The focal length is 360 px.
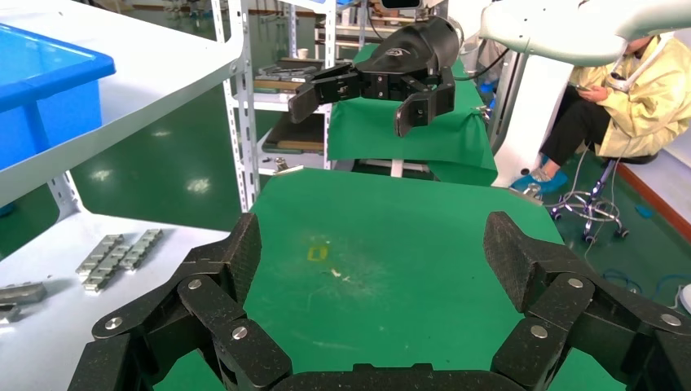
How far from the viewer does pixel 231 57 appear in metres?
0.540

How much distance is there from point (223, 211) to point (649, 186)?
2985 mm

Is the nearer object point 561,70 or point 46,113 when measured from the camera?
point 46,113

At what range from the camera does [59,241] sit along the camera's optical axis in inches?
29.71

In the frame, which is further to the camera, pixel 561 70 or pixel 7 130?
pixel 561 70

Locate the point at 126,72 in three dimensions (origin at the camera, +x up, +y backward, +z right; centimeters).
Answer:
(16.9, -46.6, -29.1)

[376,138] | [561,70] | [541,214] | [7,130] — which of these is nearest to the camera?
[7,130]

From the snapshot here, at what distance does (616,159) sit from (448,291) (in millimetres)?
1978

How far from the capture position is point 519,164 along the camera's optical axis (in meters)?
2.024

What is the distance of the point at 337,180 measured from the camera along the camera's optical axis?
77.9 cm

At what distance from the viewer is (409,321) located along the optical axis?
1.632 ft

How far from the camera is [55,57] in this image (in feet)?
1.086

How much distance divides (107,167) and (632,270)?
3267mm

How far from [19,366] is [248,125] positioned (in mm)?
496

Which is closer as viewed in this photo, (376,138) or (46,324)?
(46,324)

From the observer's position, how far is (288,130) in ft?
6.735

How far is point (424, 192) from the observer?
30.31 inches

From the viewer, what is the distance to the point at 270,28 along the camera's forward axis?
181.80 inches

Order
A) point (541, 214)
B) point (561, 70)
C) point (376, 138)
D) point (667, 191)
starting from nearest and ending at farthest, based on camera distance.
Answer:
point (541, 214) < point (376, 138) < point (561, 70) < point (667, 191)

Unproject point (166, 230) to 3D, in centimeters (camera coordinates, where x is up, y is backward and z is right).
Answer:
(-7.2, -81.4, -41.4)

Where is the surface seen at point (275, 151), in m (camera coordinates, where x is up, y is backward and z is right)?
(0.266, -1.934, -0.389)

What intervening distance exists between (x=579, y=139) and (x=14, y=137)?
2.172 meters

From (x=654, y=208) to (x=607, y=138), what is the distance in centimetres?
116.9
